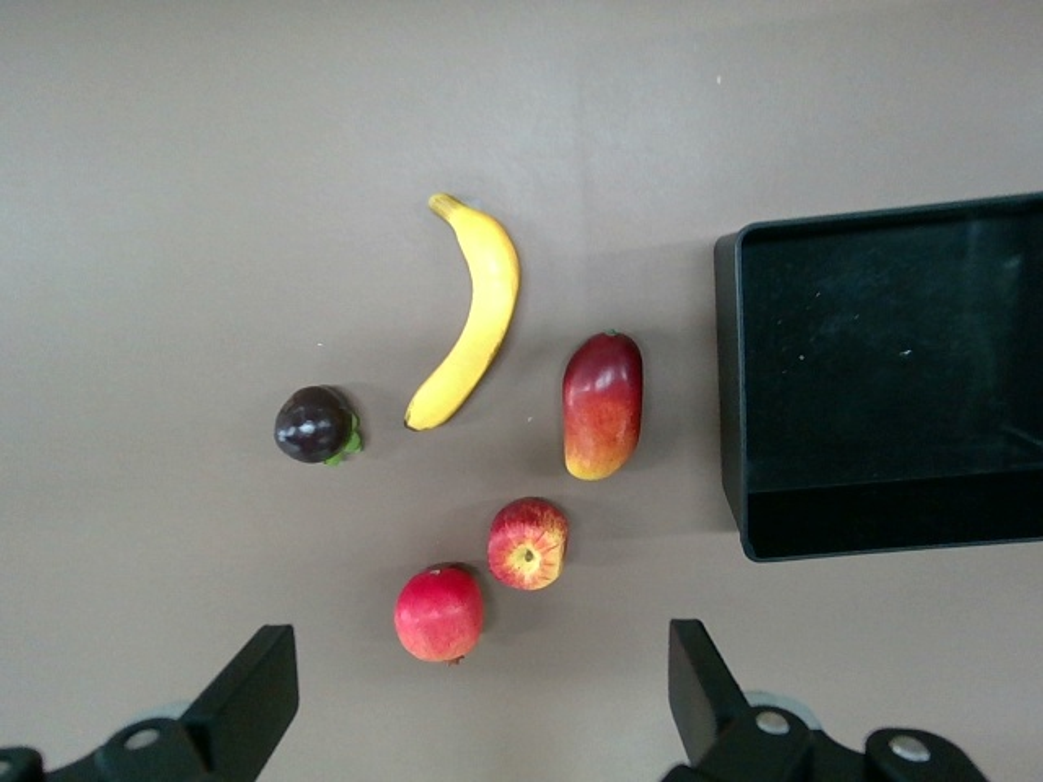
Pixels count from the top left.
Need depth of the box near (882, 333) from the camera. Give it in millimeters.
507 millimeters.

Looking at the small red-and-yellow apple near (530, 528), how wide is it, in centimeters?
6.4 centimeters.

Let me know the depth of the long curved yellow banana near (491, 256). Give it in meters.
0.481 meters.

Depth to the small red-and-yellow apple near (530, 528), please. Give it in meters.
0.508 meters.

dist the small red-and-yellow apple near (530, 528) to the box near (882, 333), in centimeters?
32.5 centimeters.

